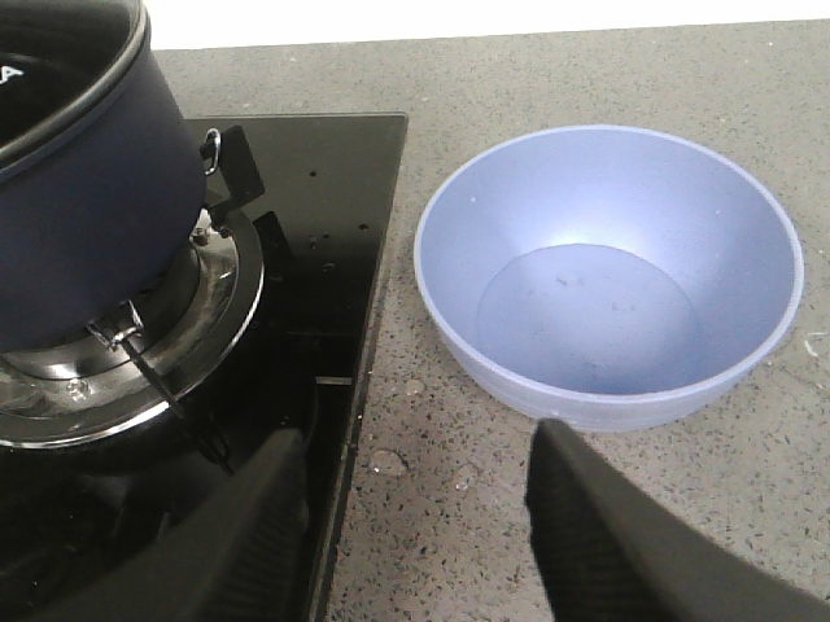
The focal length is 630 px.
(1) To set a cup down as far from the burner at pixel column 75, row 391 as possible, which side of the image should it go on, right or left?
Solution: right
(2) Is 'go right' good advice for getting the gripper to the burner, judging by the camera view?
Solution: no
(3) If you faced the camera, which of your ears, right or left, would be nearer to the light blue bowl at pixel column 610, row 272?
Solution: left
